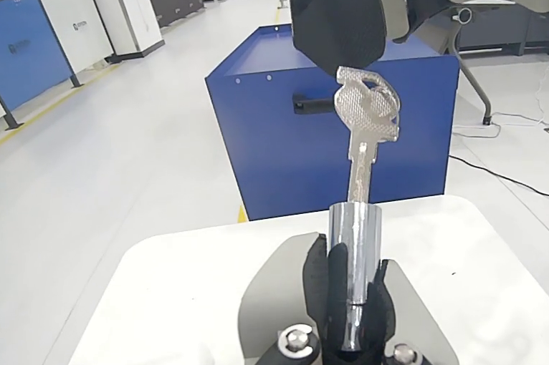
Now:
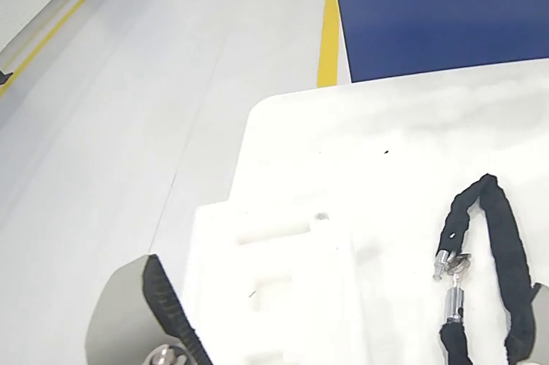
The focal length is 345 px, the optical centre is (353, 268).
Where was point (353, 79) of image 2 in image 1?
[250, 218]
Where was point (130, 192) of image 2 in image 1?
[16, 330]
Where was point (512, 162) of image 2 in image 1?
hidden
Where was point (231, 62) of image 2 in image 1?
[155, 194]
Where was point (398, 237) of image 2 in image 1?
out of view
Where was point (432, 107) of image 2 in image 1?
hidden
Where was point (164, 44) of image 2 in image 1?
[88, 176]
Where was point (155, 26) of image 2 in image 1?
[83, 160]
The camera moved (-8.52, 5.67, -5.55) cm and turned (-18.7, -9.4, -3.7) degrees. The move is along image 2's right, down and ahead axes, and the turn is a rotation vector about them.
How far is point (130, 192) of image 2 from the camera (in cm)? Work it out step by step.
Match in image 1: (16, 330)
Lens distortion: too large to triangulate
Depth by eye ≈ 147.5 cm
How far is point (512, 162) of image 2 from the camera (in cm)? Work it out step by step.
Match in image 1: hidden, so can't triangulate
Depth by eye ≈ 47.1 cm
